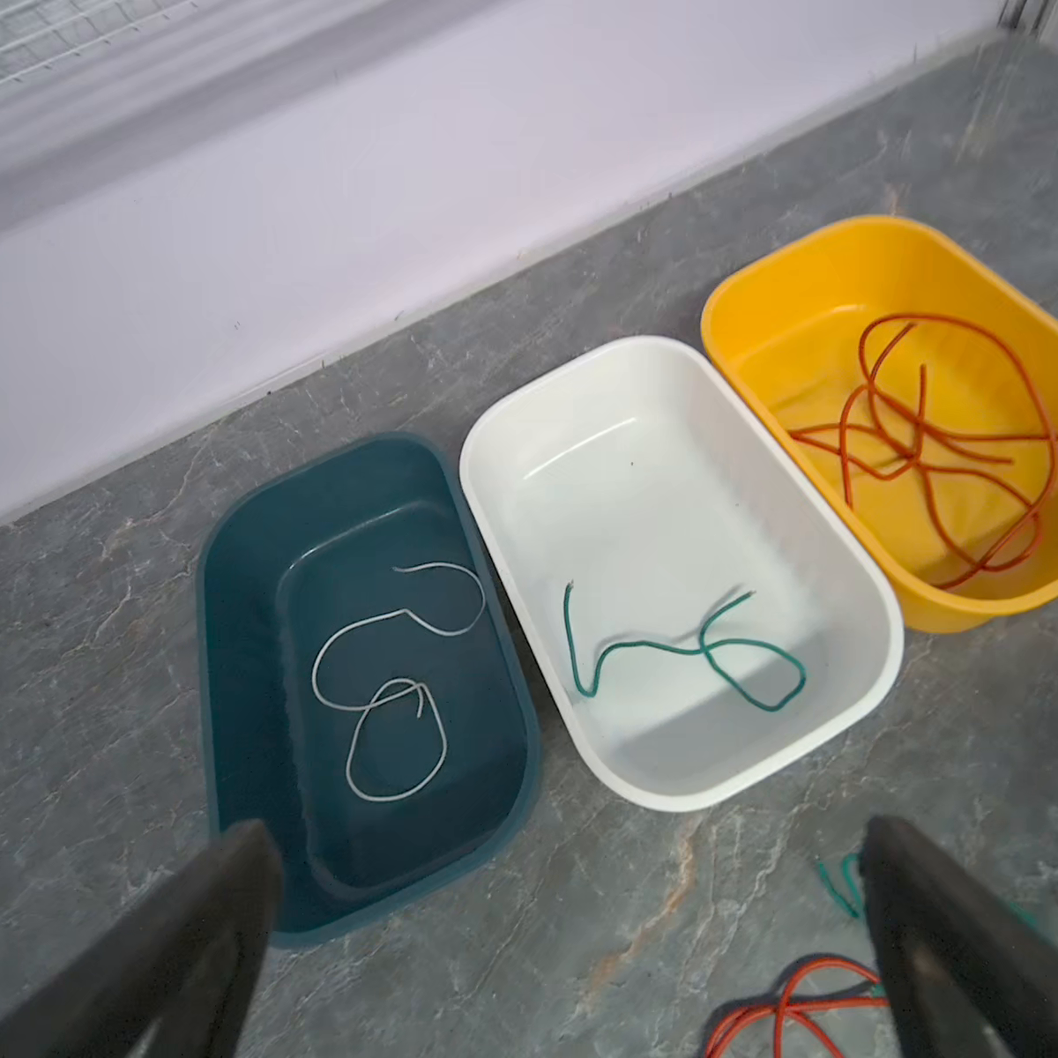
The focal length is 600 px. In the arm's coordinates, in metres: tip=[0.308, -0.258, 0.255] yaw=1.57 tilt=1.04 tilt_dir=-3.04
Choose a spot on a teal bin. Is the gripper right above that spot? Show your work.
Teal bin: pixel (307, 553)
Going straight down, the gripper lands at: (634, 904)
Offset right in the image ~ -0.211 m
Offset up in the image ~ 0.201 m
Image right, in the arm's axes = (cos(yaw), sin(yaw)) = (cos(1.57), sin(1.57)) = (0.001, 1.000)
Image up, in the arm's axes = (-sin(yaw), cos(yaw)) = (-1.000, 0.001)
Move = offset right * image right + offset up * image up = -0.211 * (0.001, 1.000) + 0.201 * (-1.000, 0.001) = (-0.201, -0.211) m
New position = tip + move = (0.308, -0.258) + (-0.201, -0.211) = (0.107, -0.469) m
Length of the move = sqrt((-0.201)**2 + (-0.211)**2) = 0.291 m
Lined up (within 0.02 m)? 0.291 >= 0.02, so no
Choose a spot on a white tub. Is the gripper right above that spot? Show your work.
White tub: pixel (636, 490)
Going straight down, the gripper lands at: (634, 904)
Offset right in the image ~ 0.021 m
Offset up in the image ~ 0.223 m
Image right, in the arm's axes = (cos(yaw), sin(yaw)) = (cos(1.57), sin(1.57)) = (0.001, 1.000)
Image up, in the arm's axes = (-sin(yaw), cos(yaw)) = (-1.000, 0.001)
Move = offset right * image right + offset up * image up = 0.021 * (0.001, 1.000) + 0.223 * (-1.000, 0.001) = (-0.223, 0.021) m
New position = tip + move = (0.308, -0.258) + (-0.223, 0.021) = (0.085, -0.237) m
Length of the move = sqrt((-0.223)**2 + 0.021**2) = 0.224 m
Lined up (within 0.02 m)? 0.224 >= 0.02, so no
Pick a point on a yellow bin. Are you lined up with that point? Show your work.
Yellow bin: pixel (788, 314)
Going straight down, the gripper lands at: (634, 904)
Offset right in the image ~ 0.139 m
Offset up in the image ~ 0.333 m
Image right, in the arm's axes = (cos(yaw), sin(yaw)) = (cos(1.57), sin(1.57)) = (0.001, 1.000)
Image up, in the arm's axes = (-sin(yaw), cos(yaw)) = (-1.000, 0.001)
Move = offset right * image right + offset up * image up = 0.139 * (0.001, 1.000) + 0.333 * (-1.000, 0.001) = (-0.333, 0.139) m
New position = tip + move = (0.308, -0.258) + (-0.333, 0.139) = (-0.025, -0.119) m
Length of the move = sqrt((-0.333)**2 + 0.139**2) = 0.361 m
Lined up (within 0.02 m)? 0.361 >= 0.02, so no
